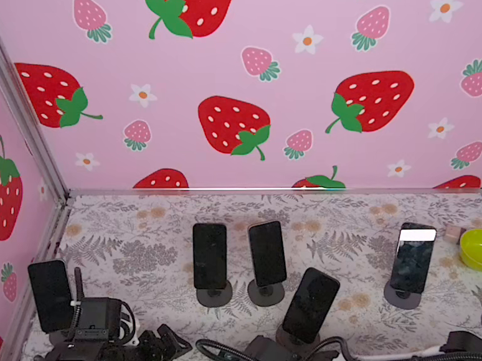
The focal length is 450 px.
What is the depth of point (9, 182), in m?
1.021
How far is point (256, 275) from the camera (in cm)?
95.9
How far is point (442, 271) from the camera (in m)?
1.078
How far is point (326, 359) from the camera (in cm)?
66.9
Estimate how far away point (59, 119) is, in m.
1.093
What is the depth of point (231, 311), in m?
1.006
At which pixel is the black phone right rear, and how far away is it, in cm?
(415, 246), 95.9 cm
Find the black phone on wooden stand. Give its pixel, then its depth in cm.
(306, 312), 101.6 cm
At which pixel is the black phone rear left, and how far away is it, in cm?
(210, 249), 95.2 cm
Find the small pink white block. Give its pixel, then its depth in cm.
(452, 232), 112.0 cm
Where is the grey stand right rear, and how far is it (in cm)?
(403, 300), 102.2 cm
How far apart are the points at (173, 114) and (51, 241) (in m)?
0.462
